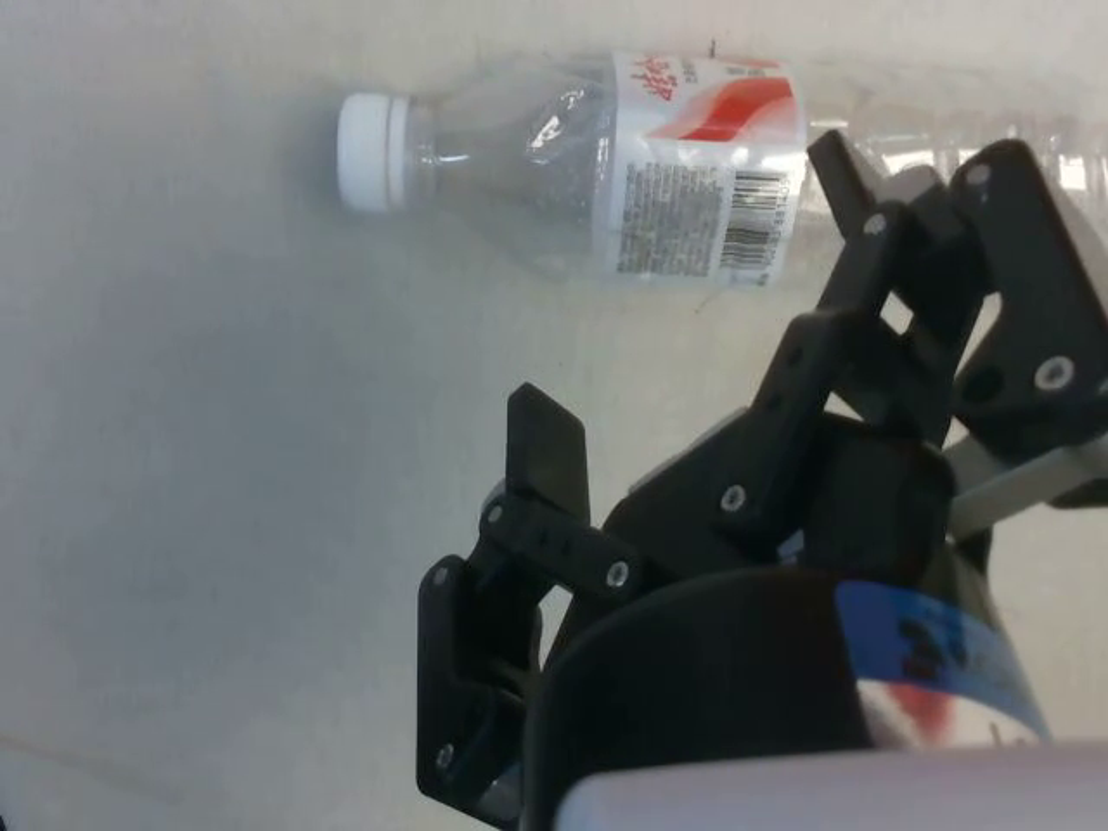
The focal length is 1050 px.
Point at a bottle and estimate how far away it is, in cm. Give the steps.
Position in the image: (617, 165)
Edge pixels: (718, 284), (727, 59)
Size in the image = √((727 − 718)² + (284 − 59)²) = 225 px
Actual size ≈ 6.0 cm
Distance from the camera = focal length × actual size / size in the image = 1050 × 6.0 / 225 = 28.0 cm
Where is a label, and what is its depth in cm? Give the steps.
Position in the image: (710, 163)
Edge pixels: (695, 277), (715, 60)
Size in the image = √((715 − 695)² + (277 − 60)²) = 218 px
Actual size ≈ 5.7 cm
Distance from the camera = focal length × actual size / size in the image = 1050 × 5.7 / 218 = 27.5 cm
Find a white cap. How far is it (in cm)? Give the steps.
Position in the image: (371, 120)
Edge pixels: (370, 210), (374, 94)
Size in the image = √((374 − 370)² + (210 − 94)²) = 116 px
Actual size ≈ 3.1 cm
Distance from the camera = focal length × actual size / size in the image = 1050 × 3.1 / 116 = 28.1 cm
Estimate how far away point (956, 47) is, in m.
0.31
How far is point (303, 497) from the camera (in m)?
0.41
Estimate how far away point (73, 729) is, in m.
0.49
